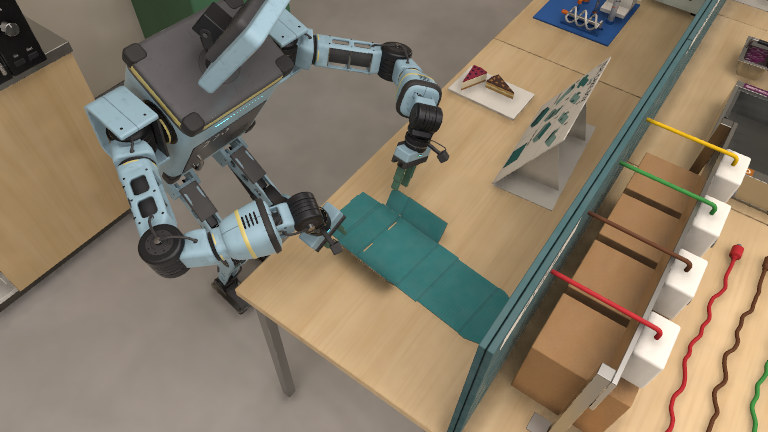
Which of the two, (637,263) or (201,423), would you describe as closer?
(637,263)

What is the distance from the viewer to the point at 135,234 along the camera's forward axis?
2.43 m

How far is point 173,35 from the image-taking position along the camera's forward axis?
52.14 inches

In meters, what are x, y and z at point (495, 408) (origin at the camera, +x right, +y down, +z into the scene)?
(0.241, 0.416, 1.190)

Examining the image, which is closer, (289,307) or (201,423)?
(289,307)

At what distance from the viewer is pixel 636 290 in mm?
1149

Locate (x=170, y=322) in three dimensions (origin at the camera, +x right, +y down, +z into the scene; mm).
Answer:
(-841, 420, 2171)

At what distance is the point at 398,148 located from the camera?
1.46 metres

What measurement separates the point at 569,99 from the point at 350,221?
2.476 ft

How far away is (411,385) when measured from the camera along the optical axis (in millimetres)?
1279

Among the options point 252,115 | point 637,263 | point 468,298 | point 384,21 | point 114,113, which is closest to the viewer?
point 637,263

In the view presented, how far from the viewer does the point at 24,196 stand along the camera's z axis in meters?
1.95

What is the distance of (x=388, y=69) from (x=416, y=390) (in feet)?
2.99

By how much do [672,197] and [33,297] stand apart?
2.32 m

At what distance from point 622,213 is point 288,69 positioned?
2.961ft

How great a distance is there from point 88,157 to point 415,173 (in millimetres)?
1285

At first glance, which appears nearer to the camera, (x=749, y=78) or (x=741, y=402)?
(x=741, y=402)

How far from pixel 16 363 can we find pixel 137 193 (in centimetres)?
129.4

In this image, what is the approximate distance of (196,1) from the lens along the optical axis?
2.43 metres

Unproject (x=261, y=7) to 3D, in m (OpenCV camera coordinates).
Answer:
(-0.256, -0.435, 1.150)

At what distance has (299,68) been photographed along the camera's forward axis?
1.67m

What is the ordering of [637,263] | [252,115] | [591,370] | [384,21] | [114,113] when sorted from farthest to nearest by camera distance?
[384,21] → [252,115] → [114,113] → [637,263] → [591,370]

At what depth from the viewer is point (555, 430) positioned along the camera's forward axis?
1.11 m
